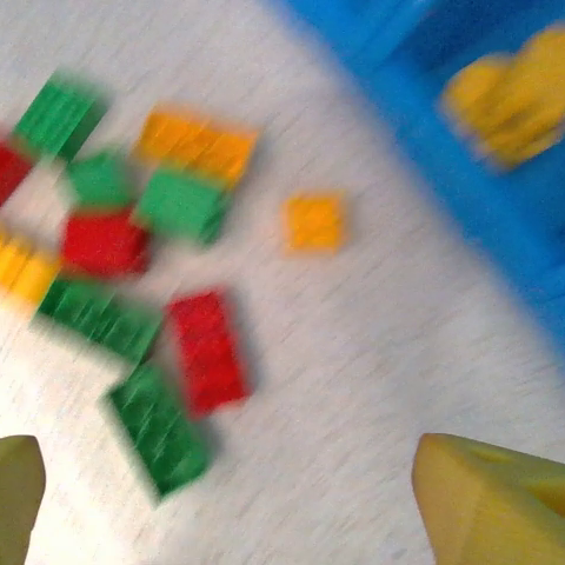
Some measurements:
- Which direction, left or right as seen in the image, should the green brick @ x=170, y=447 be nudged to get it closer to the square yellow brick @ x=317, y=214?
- Right
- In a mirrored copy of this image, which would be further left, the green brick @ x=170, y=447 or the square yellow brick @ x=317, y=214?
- The square yellow brick
